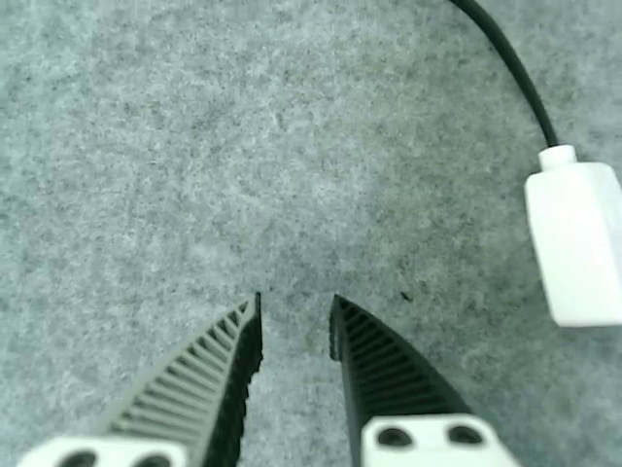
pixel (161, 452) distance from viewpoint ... 0.071 meters.
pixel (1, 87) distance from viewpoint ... 0.156 meters.
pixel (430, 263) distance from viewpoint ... 0.154 meters.
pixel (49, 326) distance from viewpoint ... 0.150 meters.
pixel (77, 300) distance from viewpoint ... 0.151 meters.
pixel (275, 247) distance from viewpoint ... 0.153 meters.
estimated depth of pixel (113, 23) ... 0.159 meters.
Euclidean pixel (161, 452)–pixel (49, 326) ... 0.103 meters.
